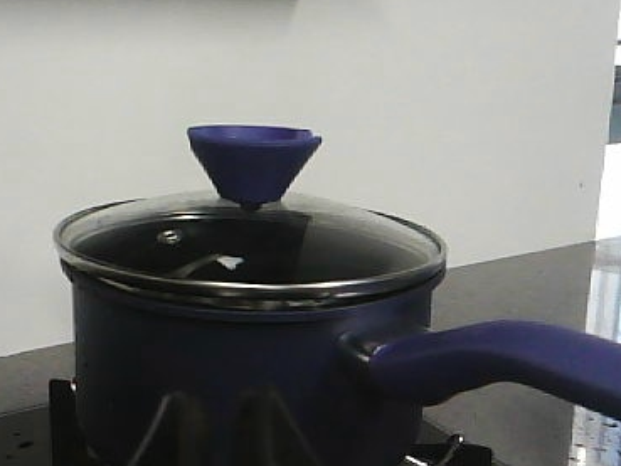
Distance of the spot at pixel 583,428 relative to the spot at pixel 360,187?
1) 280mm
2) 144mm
1)
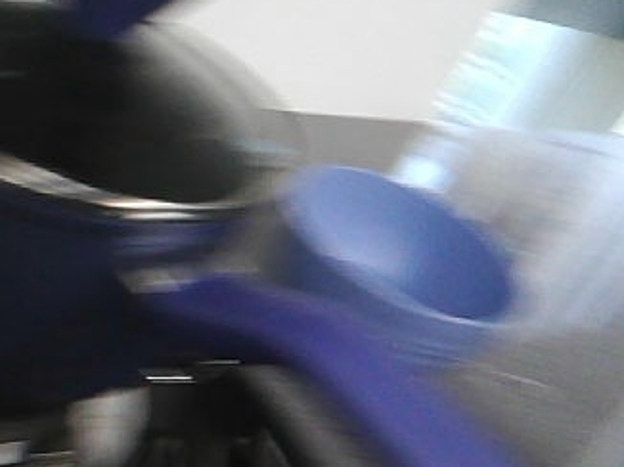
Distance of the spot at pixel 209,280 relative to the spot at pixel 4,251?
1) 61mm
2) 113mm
1)
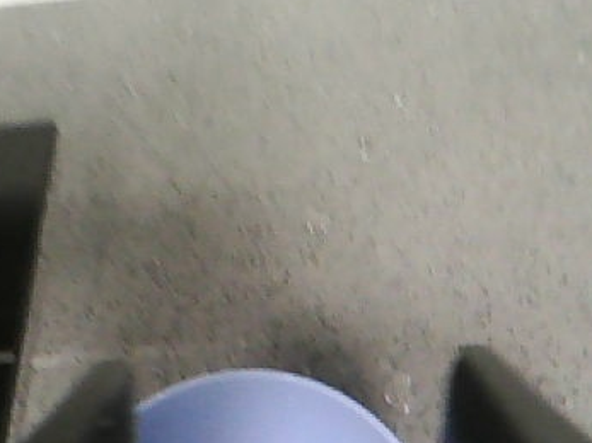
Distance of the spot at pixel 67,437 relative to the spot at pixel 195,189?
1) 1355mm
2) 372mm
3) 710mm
2)
